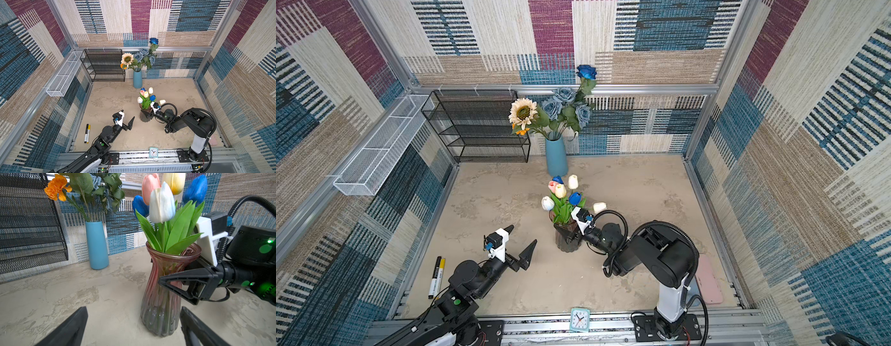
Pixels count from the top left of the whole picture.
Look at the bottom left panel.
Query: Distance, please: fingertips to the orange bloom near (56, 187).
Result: It measures 14.9 inches.
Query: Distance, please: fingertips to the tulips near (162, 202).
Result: It measures 4.8 inches.
